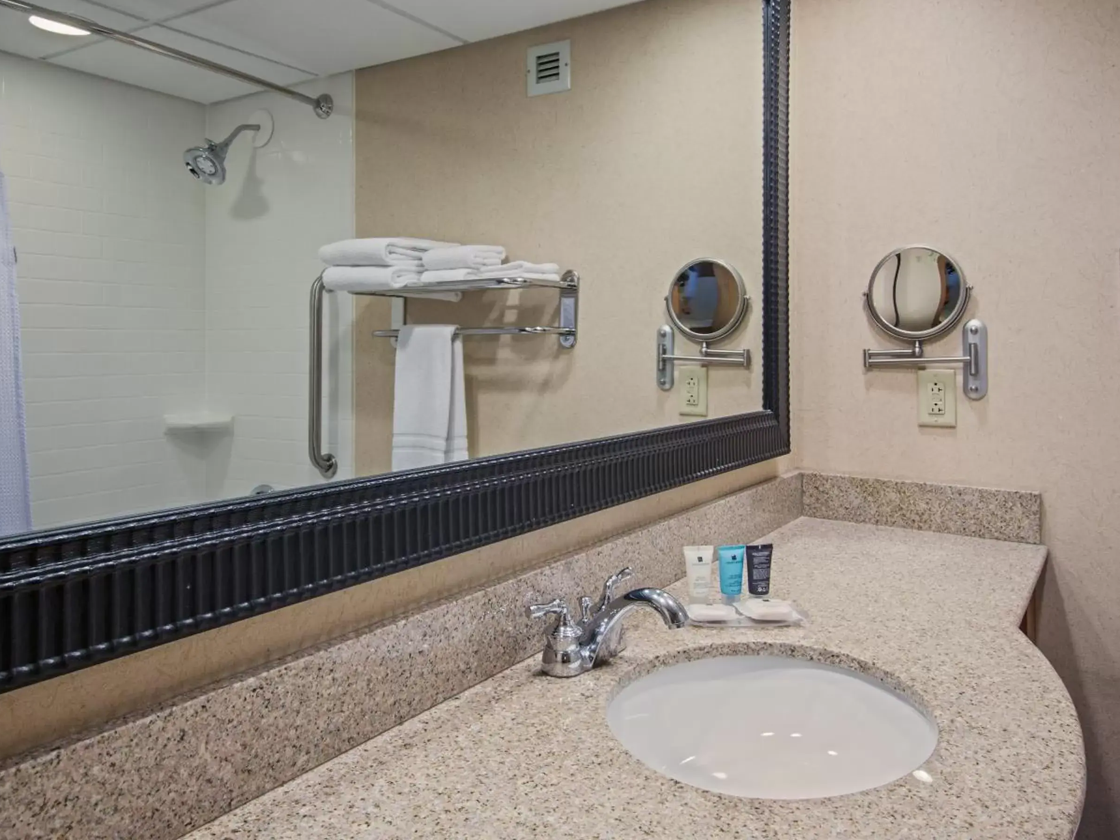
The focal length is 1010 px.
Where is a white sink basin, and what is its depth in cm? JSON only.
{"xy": [770, 728], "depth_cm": 127.6}
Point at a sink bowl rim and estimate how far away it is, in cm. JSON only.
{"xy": [783, 651], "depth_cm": 132.5}
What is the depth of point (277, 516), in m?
0.97
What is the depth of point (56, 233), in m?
0.80
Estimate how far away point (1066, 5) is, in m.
1.81
